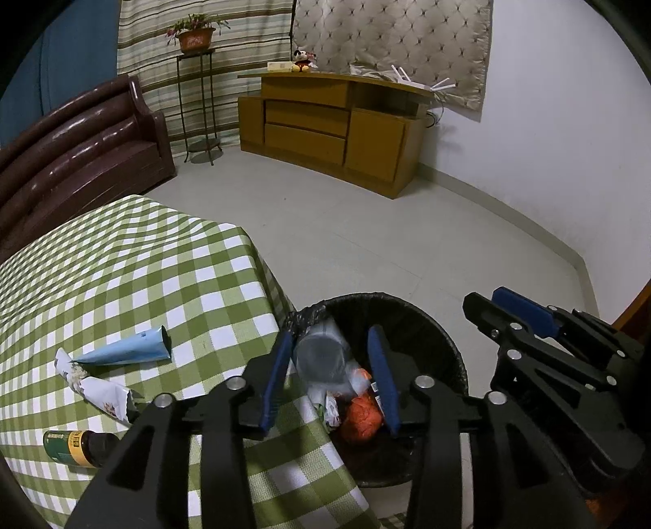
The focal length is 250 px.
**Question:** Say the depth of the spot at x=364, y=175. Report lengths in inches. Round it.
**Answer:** 54 inches

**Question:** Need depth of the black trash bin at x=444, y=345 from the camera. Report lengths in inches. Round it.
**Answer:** 11 inches

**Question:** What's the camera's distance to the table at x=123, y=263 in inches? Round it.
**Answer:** 7 inches

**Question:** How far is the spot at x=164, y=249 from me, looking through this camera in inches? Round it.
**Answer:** 7 inches

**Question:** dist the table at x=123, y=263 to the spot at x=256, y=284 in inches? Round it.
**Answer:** 5 inches

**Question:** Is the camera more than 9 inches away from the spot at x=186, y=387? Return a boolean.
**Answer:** False

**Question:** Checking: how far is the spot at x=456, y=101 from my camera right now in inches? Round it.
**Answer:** 45 inches

